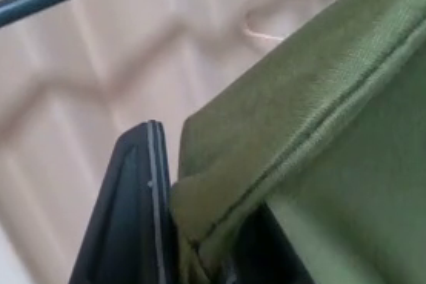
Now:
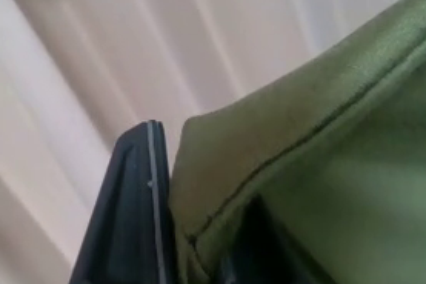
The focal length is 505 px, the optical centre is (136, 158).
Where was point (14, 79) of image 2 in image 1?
out of view
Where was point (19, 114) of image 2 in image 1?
out of view
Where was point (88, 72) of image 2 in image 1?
[26, 222]
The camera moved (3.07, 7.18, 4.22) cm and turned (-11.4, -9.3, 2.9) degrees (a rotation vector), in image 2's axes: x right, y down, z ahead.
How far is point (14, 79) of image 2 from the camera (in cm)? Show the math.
In image 1: out of view, so can't triangulate
Depth ≈ 61.0 cm
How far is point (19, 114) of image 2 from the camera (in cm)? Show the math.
In image 1: out of view, so can't triangulate
Depth ≈ 71.4 cm
